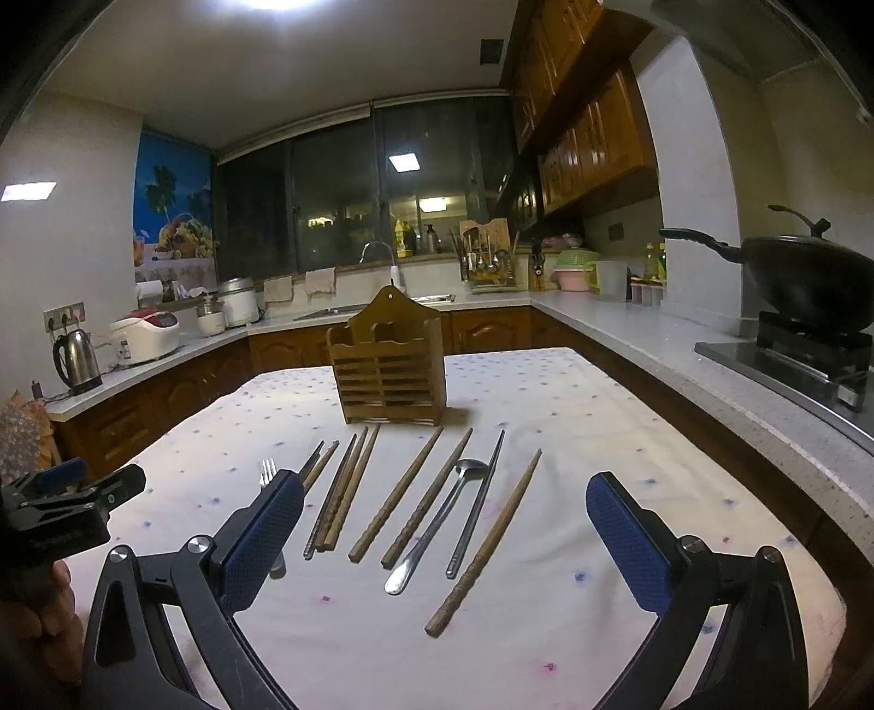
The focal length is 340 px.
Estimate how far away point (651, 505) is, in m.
0.23
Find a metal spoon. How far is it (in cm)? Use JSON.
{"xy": [471, 469], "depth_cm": 32.6}
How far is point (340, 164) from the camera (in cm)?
186.9
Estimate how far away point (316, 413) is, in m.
0.50
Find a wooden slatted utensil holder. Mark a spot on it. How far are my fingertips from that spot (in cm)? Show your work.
Where the fingertips would meet: at (447, 468), depth ≈ 12.9 cm
Wooden slatted utensil holder: at (387, 353), depth ≈ 41.8 cm
Forward = object depth - fingertip depth = 41.8 - 12.9 = 28.9 cm
Right of the fingertips ≈ -7.3 cm
Down from the fingertips ≈ -6.4 cm
Total distance = sqrt(forward^2 + right^2 + down^2) = sqrt(28.9^2 + (-7.3)^2 + (-6.4)^2) = 30.5 cm
